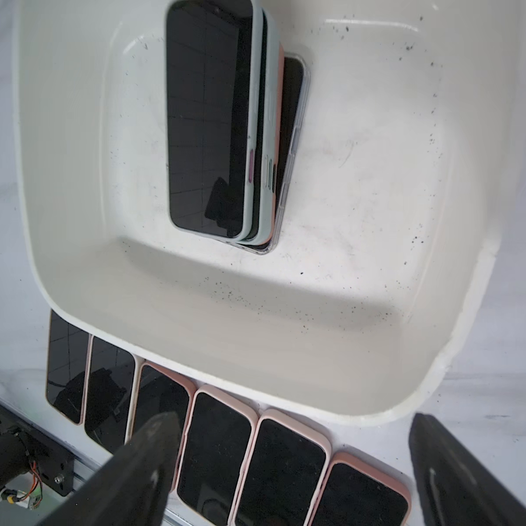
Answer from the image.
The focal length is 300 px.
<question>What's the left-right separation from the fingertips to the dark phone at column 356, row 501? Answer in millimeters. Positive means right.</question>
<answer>54</answer>
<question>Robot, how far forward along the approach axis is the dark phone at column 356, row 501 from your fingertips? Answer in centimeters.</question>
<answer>8.7</answer>
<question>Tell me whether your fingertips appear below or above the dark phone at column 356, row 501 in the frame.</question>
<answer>above</answer>
